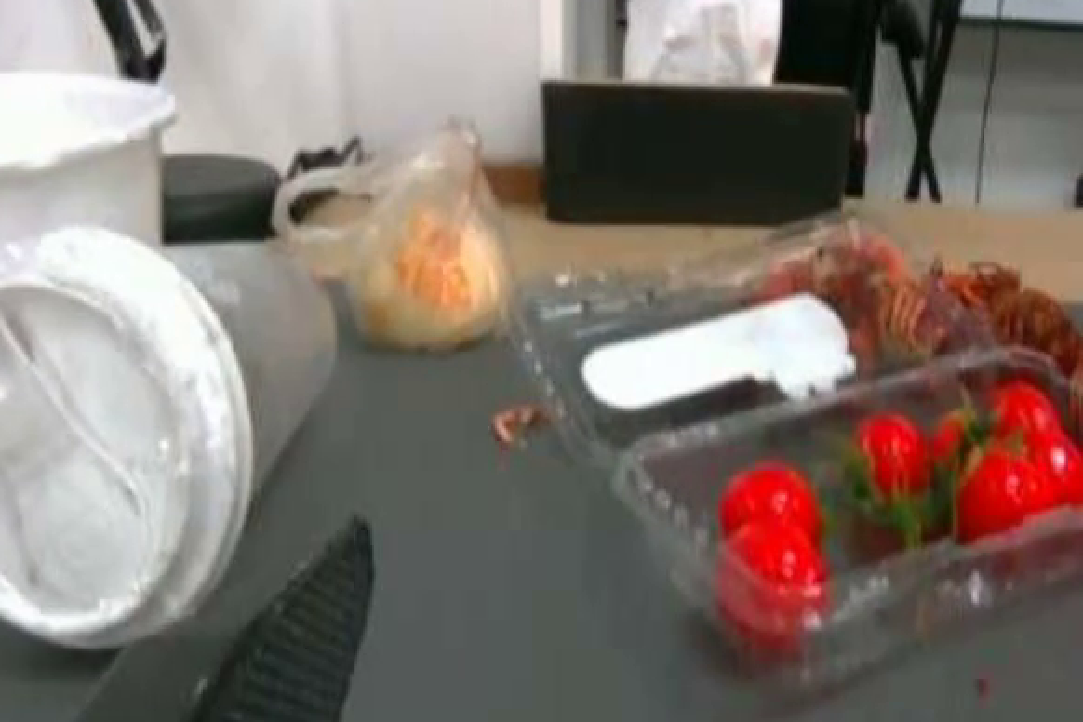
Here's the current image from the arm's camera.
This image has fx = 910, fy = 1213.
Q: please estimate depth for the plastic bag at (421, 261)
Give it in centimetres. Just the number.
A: 44.4
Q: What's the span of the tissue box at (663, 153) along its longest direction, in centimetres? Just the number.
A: 22.6
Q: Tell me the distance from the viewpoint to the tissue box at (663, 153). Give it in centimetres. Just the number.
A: 67.4
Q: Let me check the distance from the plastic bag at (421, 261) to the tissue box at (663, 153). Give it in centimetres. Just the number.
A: 27.5
